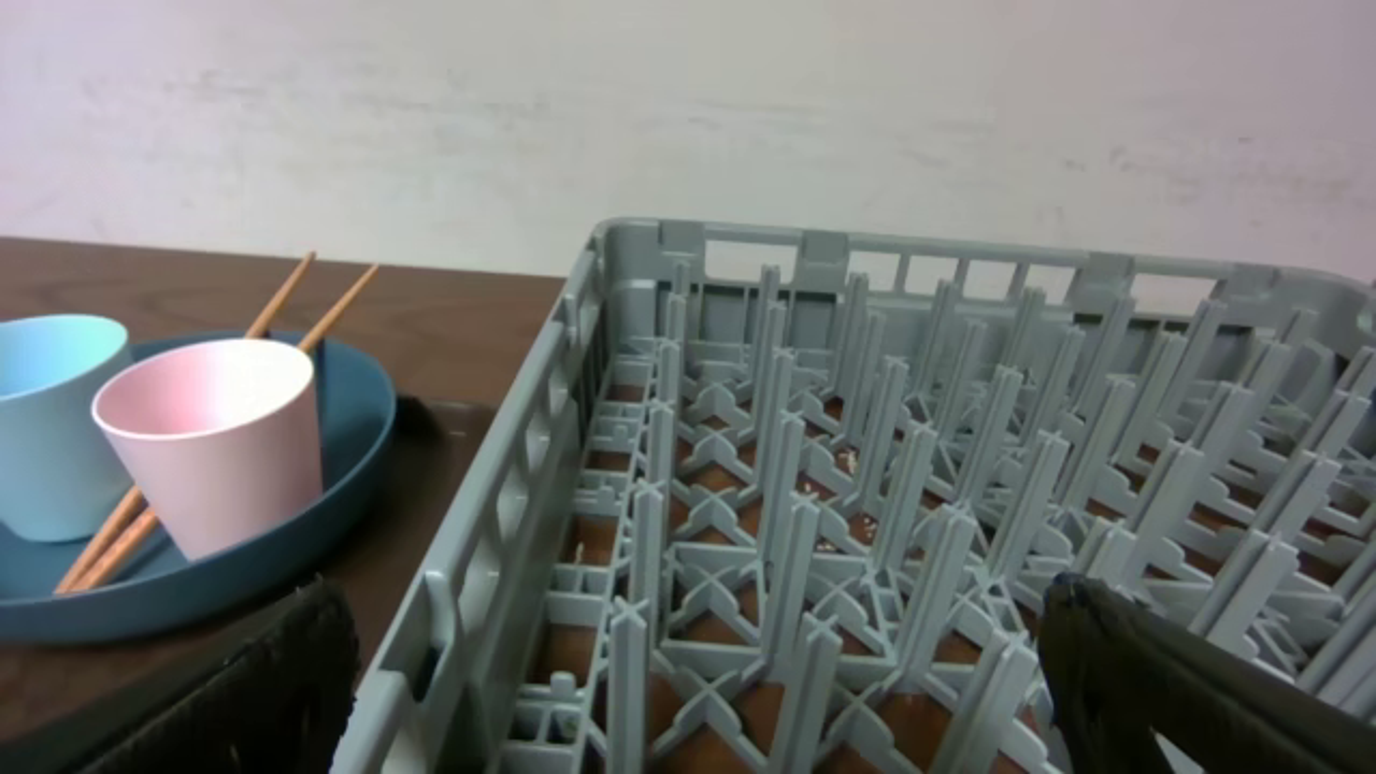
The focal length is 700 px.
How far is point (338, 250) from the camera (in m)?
0.616
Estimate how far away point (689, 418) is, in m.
0.416
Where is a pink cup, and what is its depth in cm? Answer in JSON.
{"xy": [205, 439], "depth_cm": 25.3}
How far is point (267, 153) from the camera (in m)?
0.578
